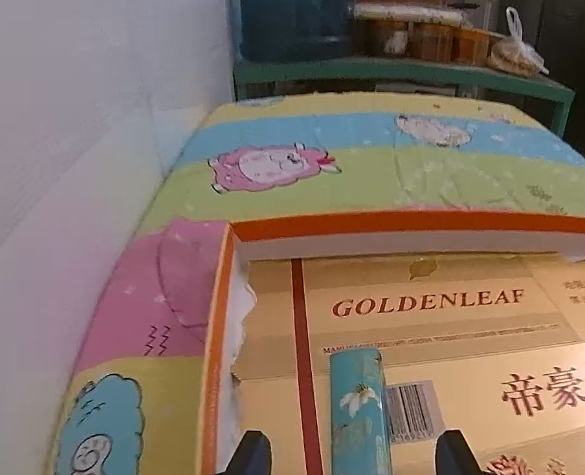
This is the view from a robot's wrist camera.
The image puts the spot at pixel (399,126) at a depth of 17.9 inches.
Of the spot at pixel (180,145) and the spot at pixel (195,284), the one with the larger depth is the spot at pixel (180,145).
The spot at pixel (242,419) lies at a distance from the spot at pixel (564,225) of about 9.3 inches.
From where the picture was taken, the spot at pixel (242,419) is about 6.1 inches away.
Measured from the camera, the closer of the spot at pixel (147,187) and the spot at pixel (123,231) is the spot at pixel (123,231).
